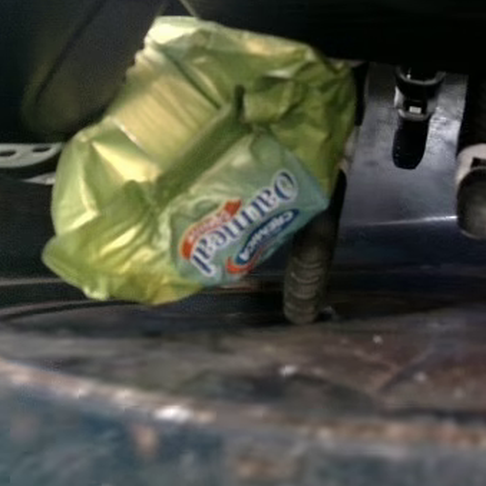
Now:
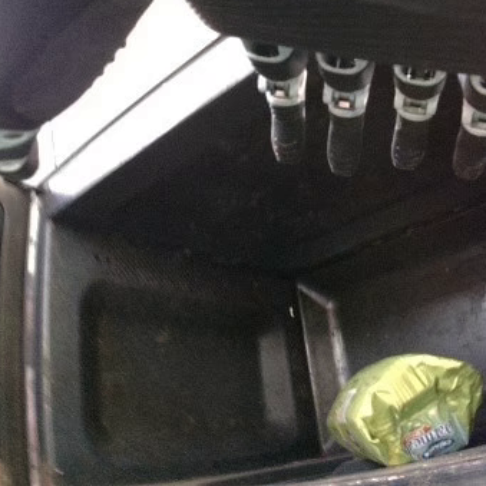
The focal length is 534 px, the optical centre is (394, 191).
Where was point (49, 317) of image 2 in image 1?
out of view
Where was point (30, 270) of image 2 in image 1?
out of view
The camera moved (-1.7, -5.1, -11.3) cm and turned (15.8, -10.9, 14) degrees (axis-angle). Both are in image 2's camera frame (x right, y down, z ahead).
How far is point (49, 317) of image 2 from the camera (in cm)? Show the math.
Match in image 1: out of view, so can't triangulate
Depth by eye ≈ 28.9 cm
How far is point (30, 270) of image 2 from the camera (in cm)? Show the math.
Match in image 1: out of view, so can't triangulate
Depth by eye ≈ 29.4 cm
